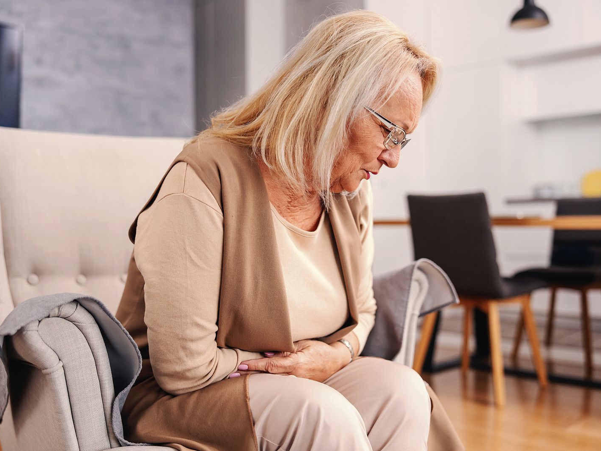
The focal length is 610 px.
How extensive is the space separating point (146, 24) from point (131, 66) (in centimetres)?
30

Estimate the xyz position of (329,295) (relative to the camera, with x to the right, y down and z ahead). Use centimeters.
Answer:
(5, 13, 114)

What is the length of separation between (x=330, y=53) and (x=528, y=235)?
4321mm

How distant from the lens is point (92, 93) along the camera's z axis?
3.43 m

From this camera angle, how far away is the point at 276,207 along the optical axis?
111cm

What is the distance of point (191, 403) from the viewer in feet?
3.04

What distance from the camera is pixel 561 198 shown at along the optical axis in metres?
4.53

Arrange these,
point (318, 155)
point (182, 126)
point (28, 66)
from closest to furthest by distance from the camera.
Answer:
point (318, 155) < point (28, 66) < point (182, 126)

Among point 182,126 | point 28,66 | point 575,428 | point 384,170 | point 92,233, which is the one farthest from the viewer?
point 384,170

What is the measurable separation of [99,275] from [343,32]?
2.64 feet

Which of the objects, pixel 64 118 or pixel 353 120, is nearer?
pixel 353 120

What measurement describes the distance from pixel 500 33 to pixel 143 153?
432 centimetres

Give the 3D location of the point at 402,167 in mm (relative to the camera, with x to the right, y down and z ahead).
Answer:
(830, -472, 4971)

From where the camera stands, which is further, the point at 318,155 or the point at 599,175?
the point at 599,175

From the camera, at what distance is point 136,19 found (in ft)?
12.0

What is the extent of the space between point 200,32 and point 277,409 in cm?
492

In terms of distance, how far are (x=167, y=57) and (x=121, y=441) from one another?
10.8 ft

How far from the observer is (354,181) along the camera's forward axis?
3.73ft

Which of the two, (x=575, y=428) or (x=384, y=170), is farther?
(x=384, y=170)

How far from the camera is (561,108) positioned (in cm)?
508

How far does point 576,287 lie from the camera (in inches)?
121

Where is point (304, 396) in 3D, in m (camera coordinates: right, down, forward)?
(0.01, 0.25, 0.90)

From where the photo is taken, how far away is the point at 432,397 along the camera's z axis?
1138mm
